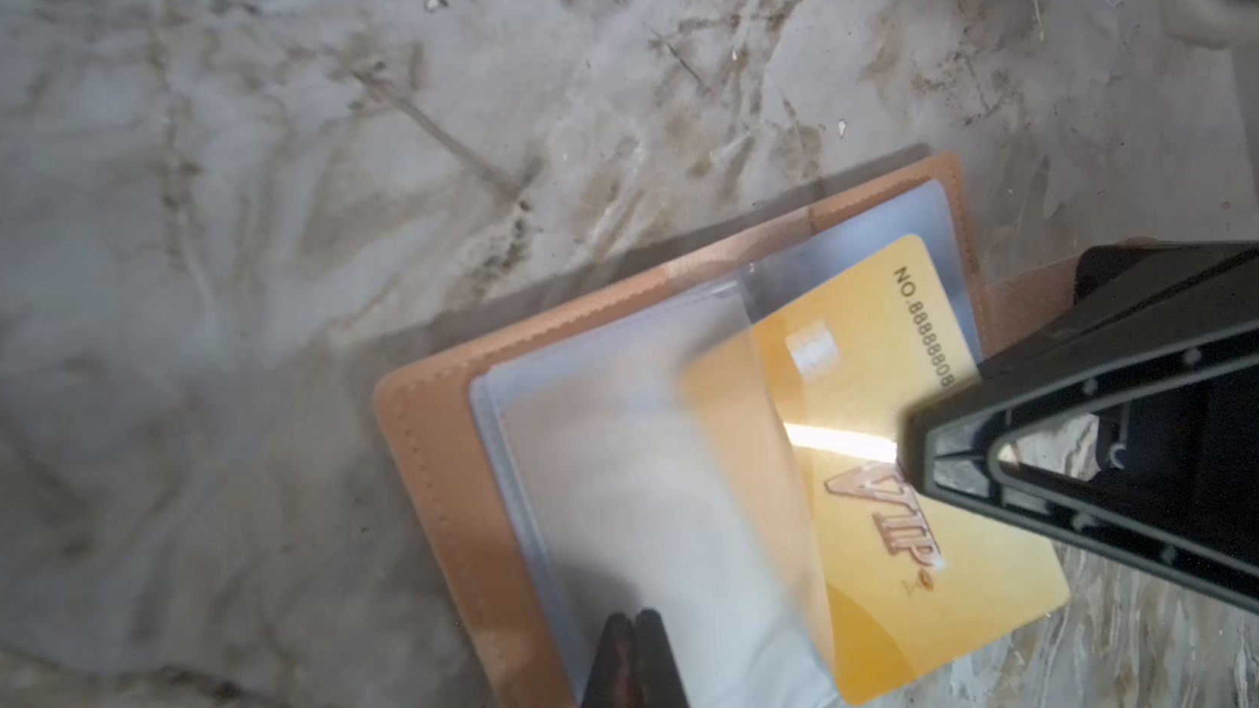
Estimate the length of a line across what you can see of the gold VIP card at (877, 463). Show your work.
Physical size ~ 8.1 cm
Edges: (794, 301), (973, 649)
Size in the image = sqrt((973 - 794)**2 + (649 - 301)**2) = 391 px
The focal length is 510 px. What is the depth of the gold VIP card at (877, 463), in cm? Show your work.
Distance from the camera = focal length * physical size / size in the image = 510 * 8.1 / 391 = 10.6 cm
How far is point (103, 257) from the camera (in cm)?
7.4
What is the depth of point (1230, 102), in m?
0.243
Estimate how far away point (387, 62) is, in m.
0.090
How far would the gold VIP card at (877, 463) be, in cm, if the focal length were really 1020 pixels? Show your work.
Distance from the camera = focal length * physical size / size in the image = 1020 * 8.1 / 391 = 21.1 cm
